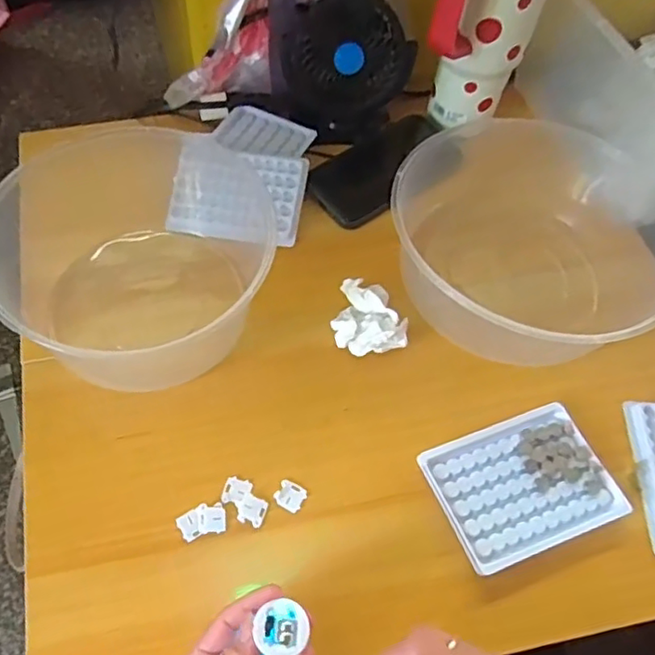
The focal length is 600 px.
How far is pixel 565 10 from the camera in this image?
61.0 centimetres

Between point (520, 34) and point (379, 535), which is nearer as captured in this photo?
point (379, 535)

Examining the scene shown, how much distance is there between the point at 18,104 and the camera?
1.589 meters

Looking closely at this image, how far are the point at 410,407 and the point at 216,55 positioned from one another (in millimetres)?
411

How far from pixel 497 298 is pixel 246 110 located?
1.096 feet

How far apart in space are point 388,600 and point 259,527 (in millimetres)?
105

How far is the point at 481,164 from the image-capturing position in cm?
63.6

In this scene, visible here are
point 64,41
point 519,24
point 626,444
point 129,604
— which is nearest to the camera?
point 129,604

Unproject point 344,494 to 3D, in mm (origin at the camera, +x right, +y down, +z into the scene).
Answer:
(11, 130, 458)

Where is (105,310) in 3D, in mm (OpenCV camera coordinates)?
(-205, -14, 538)

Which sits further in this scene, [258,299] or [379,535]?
[258,299]

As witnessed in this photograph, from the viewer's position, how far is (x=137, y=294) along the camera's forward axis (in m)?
0.551

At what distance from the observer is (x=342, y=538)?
0.439 metres

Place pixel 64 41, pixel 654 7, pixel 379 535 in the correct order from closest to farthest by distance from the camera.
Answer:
pixel 379 535
pixel 654 7
pixel 64 41

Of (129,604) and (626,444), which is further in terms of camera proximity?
(626,444)

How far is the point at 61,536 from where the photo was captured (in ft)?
1.357

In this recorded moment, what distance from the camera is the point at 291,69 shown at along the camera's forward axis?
626 millimetres

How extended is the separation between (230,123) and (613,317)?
1.416ft

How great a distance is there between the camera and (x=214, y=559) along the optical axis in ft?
1.388

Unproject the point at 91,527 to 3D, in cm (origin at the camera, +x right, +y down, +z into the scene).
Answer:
(-17.5, 14.9, 42.2)

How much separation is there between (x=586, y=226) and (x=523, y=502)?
29.0 centimetres

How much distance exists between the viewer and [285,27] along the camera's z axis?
23.63 inches

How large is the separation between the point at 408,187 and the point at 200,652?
402 mm
